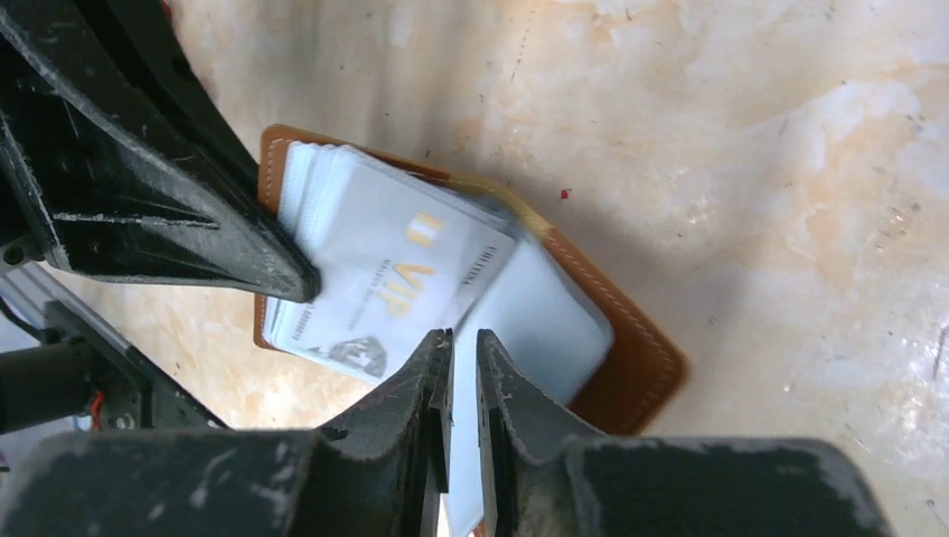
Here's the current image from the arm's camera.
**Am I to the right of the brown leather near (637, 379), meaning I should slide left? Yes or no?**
No

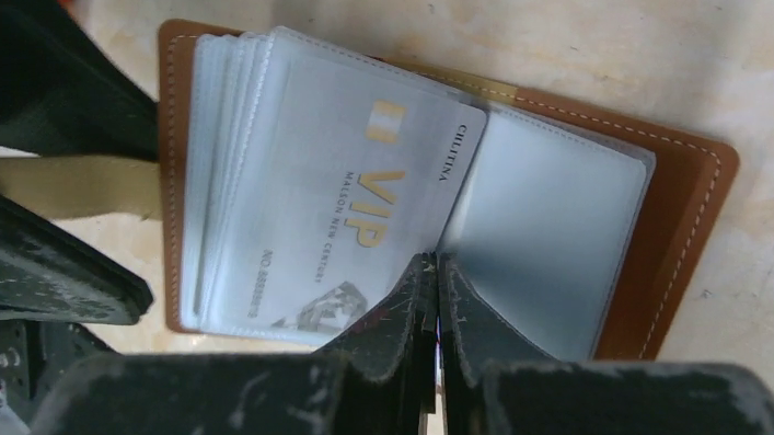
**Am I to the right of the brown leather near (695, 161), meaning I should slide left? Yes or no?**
No

